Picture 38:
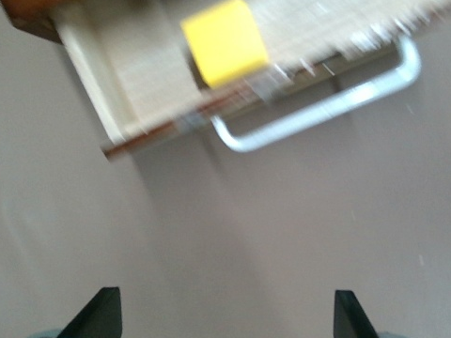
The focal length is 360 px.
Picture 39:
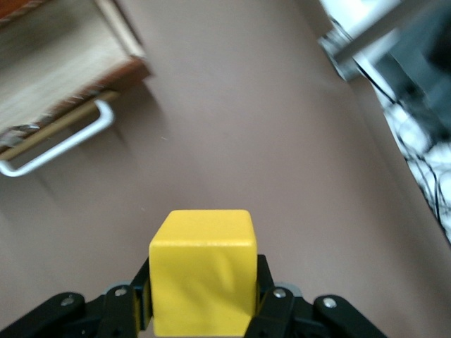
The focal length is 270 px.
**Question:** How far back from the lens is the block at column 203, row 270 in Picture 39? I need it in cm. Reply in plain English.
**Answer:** It's about 13.9 centimetres away.

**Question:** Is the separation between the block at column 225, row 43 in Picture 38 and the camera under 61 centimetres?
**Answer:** Yes.

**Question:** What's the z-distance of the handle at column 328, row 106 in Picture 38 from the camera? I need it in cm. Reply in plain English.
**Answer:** I'd say 28.3 centimetres.

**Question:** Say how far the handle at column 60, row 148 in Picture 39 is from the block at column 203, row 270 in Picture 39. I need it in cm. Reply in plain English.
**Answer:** I'd say 33.0 centimetres.

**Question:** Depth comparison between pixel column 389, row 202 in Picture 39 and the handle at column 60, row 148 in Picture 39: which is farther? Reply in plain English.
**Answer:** Looks like pixel column 389, row 202 in Picture 39.

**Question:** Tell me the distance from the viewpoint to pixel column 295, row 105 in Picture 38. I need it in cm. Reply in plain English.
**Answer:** Roughly 43.1 centimetres from the viewpoint.

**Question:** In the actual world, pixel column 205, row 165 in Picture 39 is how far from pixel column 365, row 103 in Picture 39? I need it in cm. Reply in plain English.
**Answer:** 35.0 centimetres

